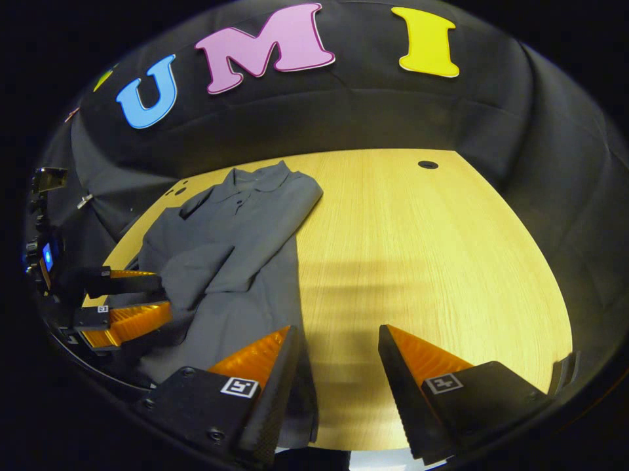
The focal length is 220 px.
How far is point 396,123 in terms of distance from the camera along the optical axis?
48.3 cm

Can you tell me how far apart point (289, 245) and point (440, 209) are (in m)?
0.276

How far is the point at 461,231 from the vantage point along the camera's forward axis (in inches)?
10.79

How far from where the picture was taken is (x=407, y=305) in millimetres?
212

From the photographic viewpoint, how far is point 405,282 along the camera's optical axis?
0.775ft

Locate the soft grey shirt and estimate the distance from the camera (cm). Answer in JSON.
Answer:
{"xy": [232, 261], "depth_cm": 30.6}

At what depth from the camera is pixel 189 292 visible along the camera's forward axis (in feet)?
0.837

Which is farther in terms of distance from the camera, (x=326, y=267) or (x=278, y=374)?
(x=326, y=267)

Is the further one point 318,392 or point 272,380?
point 318,392

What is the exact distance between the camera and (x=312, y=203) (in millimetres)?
382

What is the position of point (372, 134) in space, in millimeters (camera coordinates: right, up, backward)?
(165, 344, -538)

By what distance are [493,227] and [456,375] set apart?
0.331 metres

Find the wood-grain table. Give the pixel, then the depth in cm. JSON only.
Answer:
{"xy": [422, 261], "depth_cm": 25.3}

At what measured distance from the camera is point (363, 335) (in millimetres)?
198

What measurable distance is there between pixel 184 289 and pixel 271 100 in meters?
0.554

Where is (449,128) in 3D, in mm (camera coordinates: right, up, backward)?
(389, 368, -445)

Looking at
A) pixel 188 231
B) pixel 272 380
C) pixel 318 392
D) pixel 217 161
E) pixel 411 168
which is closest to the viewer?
pixel 272 380

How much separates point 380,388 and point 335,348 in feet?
0.232

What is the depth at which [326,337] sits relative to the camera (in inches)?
8.09
